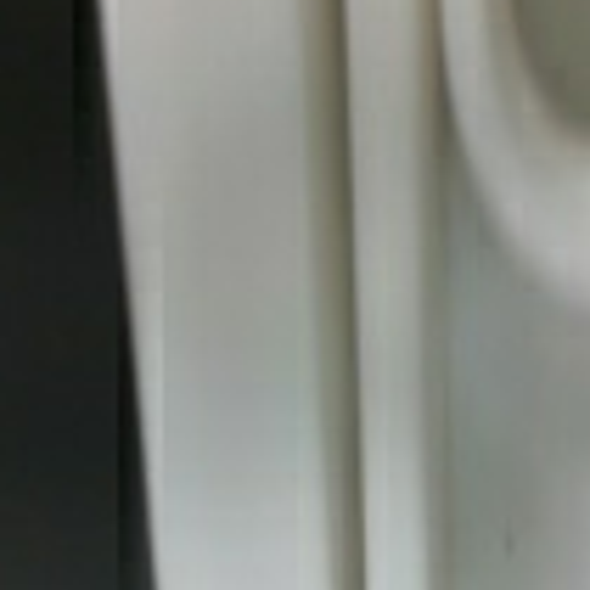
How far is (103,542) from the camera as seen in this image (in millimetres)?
128

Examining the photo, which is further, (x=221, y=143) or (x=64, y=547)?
(x=64, y=547)

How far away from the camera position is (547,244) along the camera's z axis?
0.286 ft

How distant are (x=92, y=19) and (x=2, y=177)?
0.060 feet

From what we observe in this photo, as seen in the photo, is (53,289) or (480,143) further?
(53,289)

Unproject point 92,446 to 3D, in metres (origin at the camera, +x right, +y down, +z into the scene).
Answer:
(-0.029, 0.012, 0.126)

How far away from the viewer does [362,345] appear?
88 millimetres

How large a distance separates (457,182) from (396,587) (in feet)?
0.102

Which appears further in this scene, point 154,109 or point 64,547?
point 64,547

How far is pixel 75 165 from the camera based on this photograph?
12.0cm

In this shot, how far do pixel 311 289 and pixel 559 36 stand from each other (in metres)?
0.038

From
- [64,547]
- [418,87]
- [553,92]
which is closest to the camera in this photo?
[418,87]

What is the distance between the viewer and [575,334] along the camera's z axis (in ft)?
0.349

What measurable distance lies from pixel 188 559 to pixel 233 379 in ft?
0.043

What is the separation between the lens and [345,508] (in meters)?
0.091

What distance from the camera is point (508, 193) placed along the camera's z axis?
0.280 ft

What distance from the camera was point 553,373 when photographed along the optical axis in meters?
0.108

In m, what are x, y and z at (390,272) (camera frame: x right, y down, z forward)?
(0.009, -0.001, 0.086)

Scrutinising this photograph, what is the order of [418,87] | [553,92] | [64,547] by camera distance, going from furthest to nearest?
[64,547]
[553,92]
[418,87]

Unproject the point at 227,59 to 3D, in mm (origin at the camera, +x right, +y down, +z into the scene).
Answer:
(-6, -13, 86)

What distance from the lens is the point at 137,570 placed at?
0.419 ft

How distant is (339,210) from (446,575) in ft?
0.134
